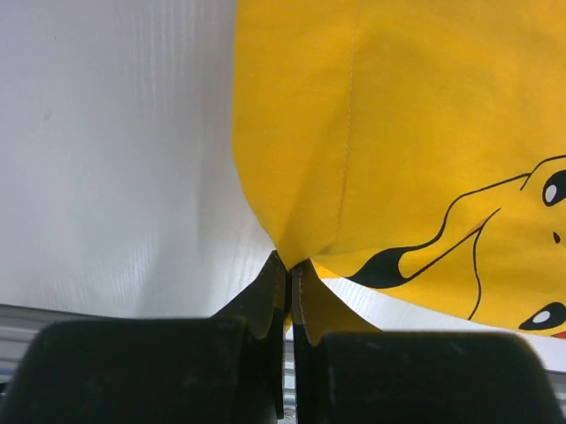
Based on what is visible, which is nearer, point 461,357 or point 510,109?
point 461,357

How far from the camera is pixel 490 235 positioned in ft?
0.67

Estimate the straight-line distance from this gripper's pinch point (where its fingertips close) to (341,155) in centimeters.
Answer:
6.2

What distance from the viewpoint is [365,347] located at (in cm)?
3.2

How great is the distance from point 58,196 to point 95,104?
7.0 cm

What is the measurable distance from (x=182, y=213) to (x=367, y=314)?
0.514ft

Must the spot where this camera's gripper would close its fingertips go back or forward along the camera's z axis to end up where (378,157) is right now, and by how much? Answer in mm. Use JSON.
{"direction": "forward", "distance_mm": 30}

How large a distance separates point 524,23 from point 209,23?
14.5cm

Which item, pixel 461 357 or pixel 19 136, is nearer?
pixel 461 357

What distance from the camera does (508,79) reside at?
16.8 centimetres

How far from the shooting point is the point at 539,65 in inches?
6.49

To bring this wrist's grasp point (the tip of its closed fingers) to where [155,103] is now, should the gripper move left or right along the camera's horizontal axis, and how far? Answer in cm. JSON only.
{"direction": "left", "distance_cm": 7.1}

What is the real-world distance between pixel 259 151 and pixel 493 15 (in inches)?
4.82

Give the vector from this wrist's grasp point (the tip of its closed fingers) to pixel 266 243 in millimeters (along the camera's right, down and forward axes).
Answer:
(-15, 2, 83)

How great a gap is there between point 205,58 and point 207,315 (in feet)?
0.62

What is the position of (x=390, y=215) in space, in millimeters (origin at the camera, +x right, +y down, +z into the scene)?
(57, 1, 190)

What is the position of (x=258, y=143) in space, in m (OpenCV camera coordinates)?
(-0.014, -0.035, 0.173)

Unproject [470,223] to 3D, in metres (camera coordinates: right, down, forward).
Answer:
(0.107, 0.007, 0.201)

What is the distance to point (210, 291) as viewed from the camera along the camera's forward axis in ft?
0.84

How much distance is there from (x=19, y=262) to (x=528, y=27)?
33.5 cm

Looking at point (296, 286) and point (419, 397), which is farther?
point (296, 286)

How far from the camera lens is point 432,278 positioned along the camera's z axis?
211mm

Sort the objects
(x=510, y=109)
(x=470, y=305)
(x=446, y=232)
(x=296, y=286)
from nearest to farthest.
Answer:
(x=296, y=286) < (x=510, y=109) < (x=446, y=232) < (x=470, y=305)

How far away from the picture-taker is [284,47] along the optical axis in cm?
15.5

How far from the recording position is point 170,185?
20.8cm

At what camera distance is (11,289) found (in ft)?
0.84

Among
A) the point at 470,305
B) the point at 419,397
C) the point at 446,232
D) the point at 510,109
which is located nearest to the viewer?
the point at 419,397
